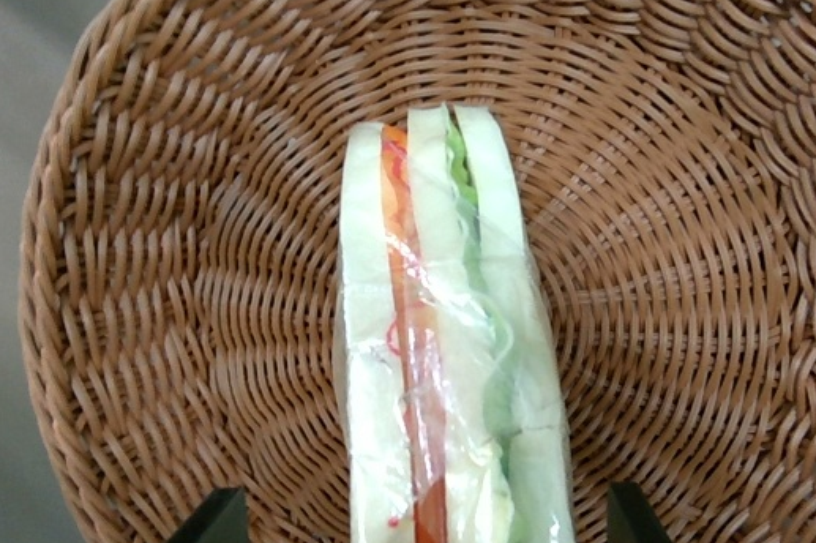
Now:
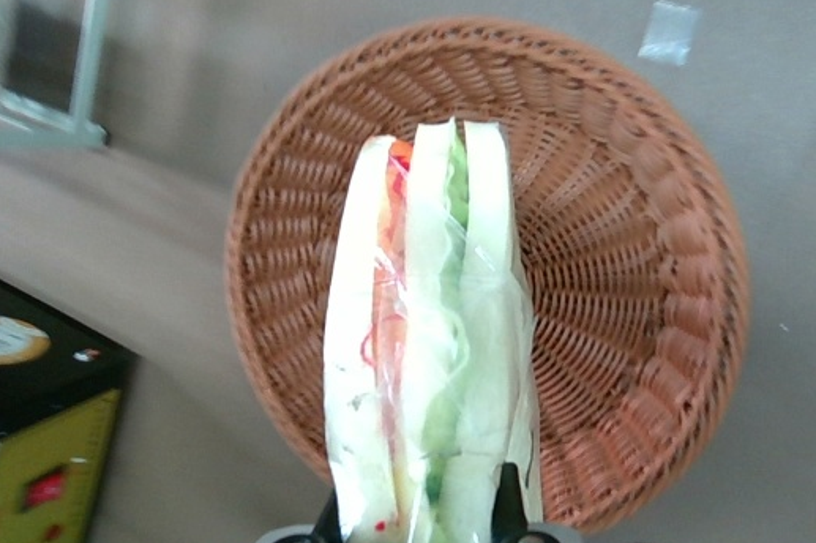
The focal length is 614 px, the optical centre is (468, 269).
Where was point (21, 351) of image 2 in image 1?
out of view
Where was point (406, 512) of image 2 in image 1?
moved
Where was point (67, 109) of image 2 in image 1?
out of view
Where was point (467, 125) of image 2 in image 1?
moved
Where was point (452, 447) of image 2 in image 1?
moved
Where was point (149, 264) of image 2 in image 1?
out of view
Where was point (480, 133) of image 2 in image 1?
moved
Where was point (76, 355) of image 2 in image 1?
out of view
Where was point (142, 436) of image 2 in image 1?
out of view
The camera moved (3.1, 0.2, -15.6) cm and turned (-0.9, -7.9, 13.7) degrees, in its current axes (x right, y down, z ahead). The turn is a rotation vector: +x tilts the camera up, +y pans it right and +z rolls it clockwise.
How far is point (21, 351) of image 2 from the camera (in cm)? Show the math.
Same point in image 1: out of view, so can't triangulate
Depth ≈ 42.2 cm
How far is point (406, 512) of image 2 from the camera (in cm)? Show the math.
Same point in image 1: it moved, so can't triangulate
Depth ≈ 12.2 cm
